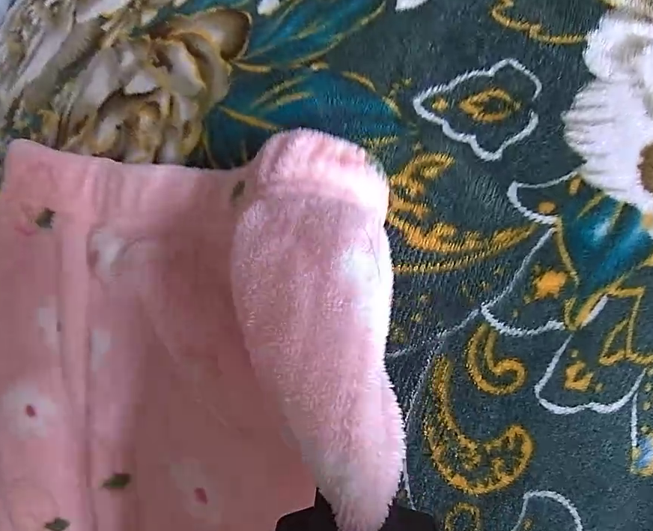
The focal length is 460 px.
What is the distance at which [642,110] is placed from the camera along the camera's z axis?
0.537ft

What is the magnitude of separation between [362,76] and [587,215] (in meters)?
0.12

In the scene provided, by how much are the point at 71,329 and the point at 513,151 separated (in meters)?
0.24

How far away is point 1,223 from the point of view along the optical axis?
0.24 metres

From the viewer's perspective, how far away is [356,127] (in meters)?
0.21

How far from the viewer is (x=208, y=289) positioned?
0.653ft

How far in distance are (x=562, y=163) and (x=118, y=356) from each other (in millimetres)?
232

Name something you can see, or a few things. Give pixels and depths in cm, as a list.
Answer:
- floral blanket [575, 215]: 17.1 cm

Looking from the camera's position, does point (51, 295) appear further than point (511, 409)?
Yes

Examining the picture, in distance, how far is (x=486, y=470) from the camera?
0.17 m

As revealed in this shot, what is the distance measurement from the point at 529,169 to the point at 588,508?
15.0 centimetres

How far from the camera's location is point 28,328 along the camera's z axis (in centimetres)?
23.5

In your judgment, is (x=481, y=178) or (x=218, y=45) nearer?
(x=481, y=178)

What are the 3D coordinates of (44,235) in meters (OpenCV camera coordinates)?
(-0.166, -0.024, 0.234)

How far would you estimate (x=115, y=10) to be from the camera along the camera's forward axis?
311mm

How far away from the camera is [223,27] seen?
10.11 inches

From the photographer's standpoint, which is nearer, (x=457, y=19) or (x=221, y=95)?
(x=457, y=19)

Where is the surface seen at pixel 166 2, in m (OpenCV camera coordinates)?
(-0.117, -0.198, 0.284)
